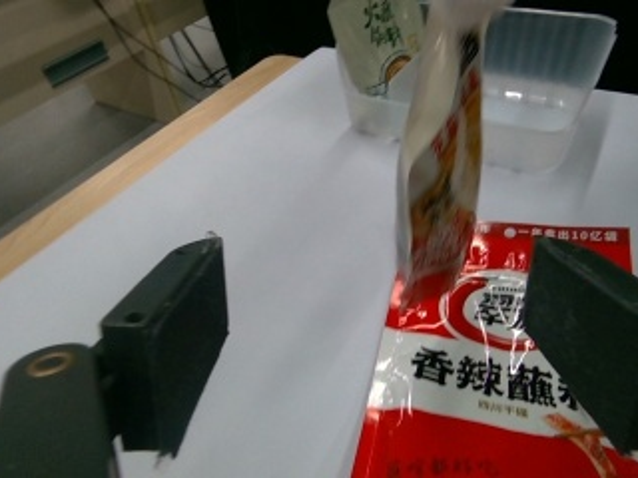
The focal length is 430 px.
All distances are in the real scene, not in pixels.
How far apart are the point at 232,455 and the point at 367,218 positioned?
21.1 cm

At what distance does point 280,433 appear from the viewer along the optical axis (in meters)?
0.257

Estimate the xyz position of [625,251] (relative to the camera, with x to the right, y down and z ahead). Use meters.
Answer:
(0.210, 0.009, 0.289)

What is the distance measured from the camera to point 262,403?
0.891 ft

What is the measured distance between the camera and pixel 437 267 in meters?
0.182

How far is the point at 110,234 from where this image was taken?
40.2cm

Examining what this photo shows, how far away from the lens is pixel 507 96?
473mm

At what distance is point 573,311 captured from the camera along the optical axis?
0.082 meters

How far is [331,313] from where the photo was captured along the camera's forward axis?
0.311m

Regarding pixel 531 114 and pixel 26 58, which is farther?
pixel 26 58

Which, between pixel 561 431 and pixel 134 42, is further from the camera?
pixel 134 42

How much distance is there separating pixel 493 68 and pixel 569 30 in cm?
8.4

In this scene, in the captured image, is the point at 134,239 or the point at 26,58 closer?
the point at 134,239

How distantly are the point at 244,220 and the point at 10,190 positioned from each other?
1540 mm

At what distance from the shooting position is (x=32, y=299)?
35.8 cm

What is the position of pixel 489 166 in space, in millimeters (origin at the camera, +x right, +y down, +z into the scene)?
(160, -68, 400)

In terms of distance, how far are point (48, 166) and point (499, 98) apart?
1.663 meters
